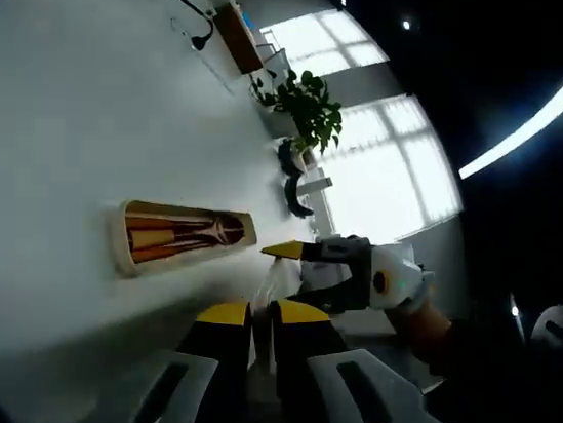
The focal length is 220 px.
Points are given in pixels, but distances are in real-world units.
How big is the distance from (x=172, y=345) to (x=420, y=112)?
3.499 metres

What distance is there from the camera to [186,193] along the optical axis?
9.10 inches

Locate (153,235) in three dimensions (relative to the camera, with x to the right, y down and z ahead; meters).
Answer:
(-0.103, 0.020, 0.153)

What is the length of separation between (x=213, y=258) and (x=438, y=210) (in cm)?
296.3

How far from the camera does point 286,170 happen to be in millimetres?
1029

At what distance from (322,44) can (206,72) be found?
12.475 feet

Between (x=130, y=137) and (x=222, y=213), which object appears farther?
(x=222, y=213)

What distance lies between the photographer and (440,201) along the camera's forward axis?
2.303 meters

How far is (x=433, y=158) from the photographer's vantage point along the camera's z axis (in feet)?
7.773

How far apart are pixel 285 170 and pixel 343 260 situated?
813 millimetres

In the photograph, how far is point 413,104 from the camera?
2485 mm

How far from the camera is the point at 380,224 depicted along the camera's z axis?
2.484 metres

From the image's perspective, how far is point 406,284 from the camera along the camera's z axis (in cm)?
19.1

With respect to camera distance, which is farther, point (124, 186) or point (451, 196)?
point (451, 196)

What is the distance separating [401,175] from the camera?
8.115 ft

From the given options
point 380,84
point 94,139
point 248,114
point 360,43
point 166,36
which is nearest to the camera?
point 94,139

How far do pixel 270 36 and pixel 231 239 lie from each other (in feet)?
14.598

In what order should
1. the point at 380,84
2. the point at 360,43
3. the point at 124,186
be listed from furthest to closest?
the point at 360,43 → the point at 380,84 → the point at 124,186

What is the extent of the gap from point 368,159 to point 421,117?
3.755 feet

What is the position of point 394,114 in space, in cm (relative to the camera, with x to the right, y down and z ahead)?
(161.7, -134.3, 255.3)

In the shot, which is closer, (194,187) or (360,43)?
(194,187)

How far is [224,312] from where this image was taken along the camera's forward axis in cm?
9.4

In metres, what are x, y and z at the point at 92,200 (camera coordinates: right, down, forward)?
(-0.131, -0.006, 0.109)
